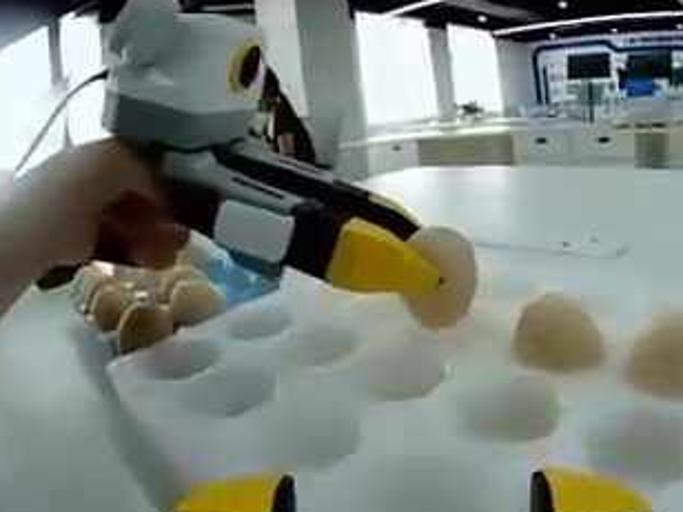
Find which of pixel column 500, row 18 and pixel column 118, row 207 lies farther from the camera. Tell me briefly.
pixel column 500, row 18

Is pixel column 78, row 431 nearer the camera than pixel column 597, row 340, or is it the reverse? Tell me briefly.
I'd say pixel column 597, row 340.

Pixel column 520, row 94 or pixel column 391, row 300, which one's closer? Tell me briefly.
Pixel column 391, row 300.

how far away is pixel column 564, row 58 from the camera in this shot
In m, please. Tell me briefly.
Pixel column 564, row 58 sits about 5.129 meters away.

